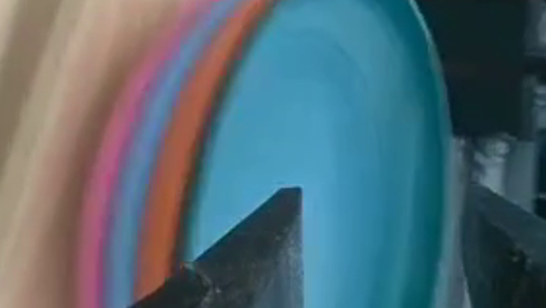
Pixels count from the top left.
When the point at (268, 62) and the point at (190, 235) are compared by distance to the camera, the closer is the point at (190, 235).
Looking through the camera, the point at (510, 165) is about 2.603 m away.
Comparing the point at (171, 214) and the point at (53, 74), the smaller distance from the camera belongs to the point at (171, 214).
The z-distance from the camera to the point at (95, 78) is 0.188 m.
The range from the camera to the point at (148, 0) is 0.202 m.
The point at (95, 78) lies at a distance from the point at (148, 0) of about 0.033 m.
